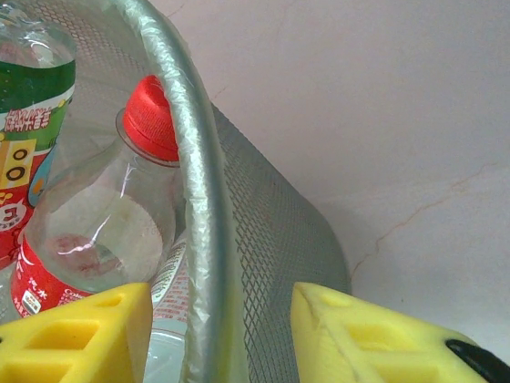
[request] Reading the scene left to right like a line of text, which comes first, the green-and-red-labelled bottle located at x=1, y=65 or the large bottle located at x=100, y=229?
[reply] the green-and-red-labelled bottle
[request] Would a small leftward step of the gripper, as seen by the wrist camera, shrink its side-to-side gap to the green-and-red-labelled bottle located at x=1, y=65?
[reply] yes
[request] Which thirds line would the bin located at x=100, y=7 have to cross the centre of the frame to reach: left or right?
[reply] right
